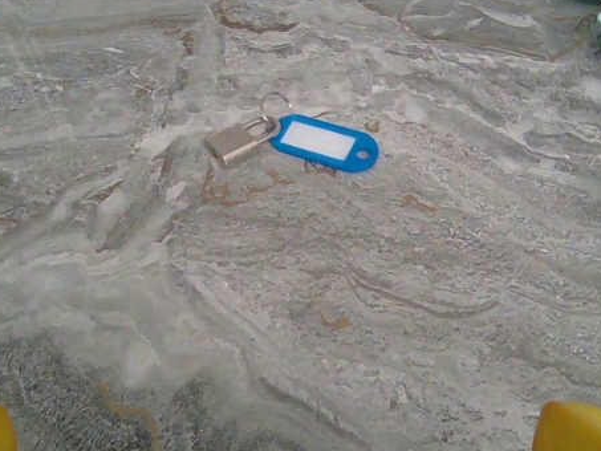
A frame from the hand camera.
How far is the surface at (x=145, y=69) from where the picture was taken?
It's 26.4 cm away.

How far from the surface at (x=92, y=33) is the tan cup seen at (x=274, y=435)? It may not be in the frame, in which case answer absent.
absent

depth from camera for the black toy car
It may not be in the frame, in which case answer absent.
absent

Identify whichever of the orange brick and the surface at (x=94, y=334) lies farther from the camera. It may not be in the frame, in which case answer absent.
absent

